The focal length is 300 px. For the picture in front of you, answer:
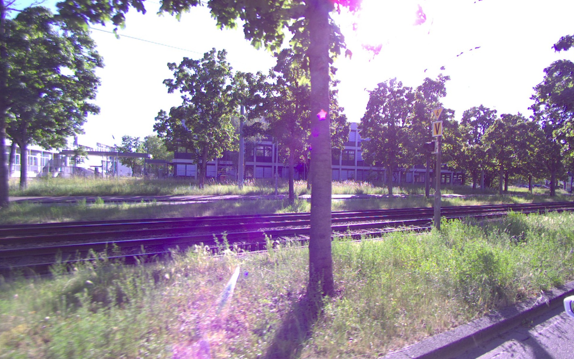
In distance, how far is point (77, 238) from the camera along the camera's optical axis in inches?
296

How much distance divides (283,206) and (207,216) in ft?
13.2

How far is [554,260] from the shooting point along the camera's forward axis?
16.3 ft

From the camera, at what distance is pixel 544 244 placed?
5.62 meters

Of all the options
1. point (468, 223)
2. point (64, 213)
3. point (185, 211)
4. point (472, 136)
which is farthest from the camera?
point (472, 136)

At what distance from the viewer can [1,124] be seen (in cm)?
1062

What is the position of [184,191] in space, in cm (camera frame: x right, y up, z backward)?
(-855, -97, -2490)

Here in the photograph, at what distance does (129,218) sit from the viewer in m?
10.7

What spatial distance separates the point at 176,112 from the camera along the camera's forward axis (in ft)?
82.4

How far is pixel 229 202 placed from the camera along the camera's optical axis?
14533 mm

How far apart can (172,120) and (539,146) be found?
1549 inches

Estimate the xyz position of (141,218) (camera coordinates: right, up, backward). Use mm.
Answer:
(-5269, -1350, -10842)

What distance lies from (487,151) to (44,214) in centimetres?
3109

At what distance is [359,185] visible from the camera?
39726 mm

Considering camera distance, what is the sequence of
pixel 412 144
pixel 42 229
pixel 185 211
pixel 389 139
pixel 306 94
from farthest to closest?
pixel 389 139, pixel 412 144, pixel 185 211, pixel 42 229, pixel 306 94

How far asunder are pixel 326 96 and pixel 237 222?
743 cm

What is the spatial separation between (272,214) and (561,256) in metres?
9.23

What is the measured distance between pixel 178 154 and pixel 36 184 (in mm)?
33093

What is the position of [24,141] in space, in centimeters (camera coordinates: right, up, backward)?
(-1814, 251, -2078)

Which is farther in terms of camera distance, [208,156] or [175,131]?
[208,156]

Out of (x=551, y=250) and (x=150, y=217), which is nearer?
(x=551, y=250)

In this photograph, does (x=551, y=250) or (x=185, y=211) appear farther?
(x=185, y=211)

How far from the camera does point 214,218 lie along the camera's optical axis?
37.5 feet
